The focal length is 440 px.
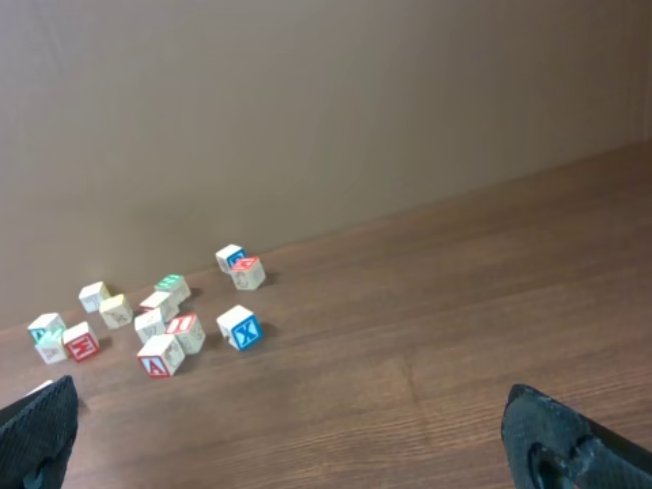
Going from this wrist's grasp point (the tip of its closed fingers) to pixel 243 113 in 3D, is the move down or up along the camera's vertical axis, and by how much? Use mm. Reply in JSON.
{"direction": "up", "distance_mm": 203}

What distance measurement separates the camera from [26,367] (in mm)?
508

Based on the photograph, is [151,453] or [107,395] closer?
[151,453]

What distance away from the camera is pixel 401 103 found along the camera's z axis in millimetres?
582

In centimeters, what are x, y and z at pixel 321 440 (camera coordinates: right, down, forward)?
(-0.4, 14.1, 31.7)

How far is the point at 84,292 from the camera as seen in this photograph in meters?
0.600

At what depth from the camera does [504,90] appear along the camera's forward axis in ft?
1.945

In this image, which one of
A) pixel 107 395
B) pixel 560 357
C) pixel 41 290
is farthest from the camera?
pixel 41 290

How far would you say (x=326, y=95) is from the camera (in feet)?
1.854

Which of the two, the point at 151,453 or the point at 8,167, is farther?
the point at 8,167

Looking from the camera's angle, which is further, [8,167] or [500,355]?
[8,167]

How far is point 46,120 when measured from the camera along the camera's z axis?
0.531 m

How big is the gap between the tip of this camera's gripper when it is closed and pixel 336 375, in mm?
289

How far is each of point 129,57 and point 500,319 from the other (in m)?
0.500

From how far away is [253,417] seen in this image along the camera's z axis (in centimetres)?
35.2

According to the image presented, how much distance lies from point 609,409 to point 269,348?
27.0 centimetres

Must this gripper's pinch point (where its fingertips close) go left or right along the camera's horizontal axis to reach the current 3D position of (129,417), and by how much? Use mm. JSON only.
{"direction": "left", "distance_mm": 170}

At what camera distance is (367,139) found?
1.953 feet

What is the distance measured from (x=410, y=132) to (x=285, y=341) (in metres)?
0.335

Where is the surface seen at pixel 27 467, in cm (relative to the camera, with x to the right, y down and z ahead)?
(-5.4, 4.0, 7.5)

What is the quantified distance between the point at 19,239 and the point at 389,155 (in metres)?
0.533

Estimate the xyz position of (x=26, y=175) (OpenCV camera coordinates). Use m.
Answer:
(-0.401, -0.092, 0.555)

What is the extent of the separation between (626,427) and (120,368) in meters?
0.442

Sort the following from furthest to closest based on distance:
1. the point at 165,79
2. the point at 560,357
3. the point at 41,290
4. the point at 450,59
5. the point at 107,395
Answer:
the point at 41,290 > the point at 450,59 > the point at 165,79 > the point at 107,395 > the point at 560,357

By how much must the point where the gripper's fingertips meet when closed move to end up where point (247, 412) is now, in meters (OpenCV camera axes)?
(-0.057, 0.103, 0.263)

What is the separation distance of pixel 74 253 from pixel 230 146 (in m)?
0.280

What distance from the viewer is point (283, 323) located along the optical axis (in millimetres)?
458
